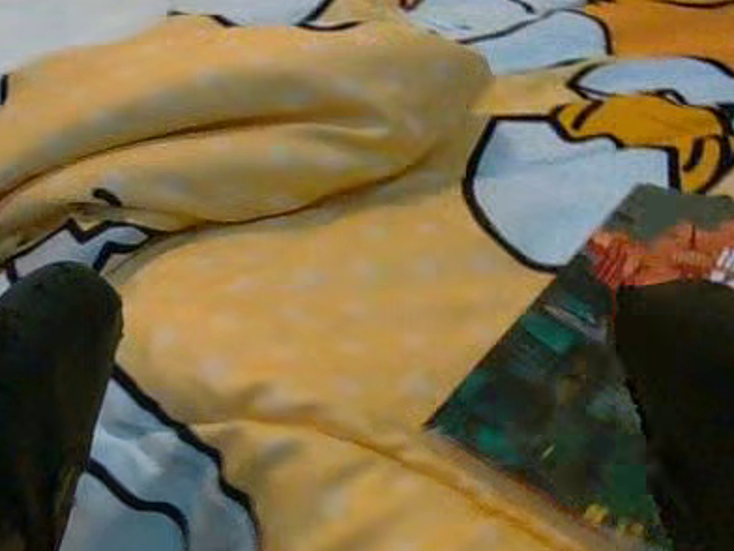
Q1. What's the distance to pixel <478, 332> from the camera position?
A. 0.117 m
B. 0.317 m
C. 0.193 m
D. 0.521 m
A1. B.

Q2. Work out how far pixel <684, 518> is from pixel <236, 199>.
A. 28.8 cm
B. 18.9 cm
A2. A.

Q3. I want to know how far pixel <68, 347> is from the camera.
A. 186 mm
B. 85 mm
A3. B.

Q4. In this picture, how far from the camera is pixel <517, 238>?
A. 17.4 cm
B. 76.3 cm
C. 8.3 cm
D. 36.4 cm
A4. D.

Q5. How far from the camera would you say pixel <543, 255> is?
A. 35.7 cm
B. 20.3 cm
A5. A.

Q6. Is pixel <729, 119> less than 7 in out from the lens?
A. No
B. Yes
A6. A.

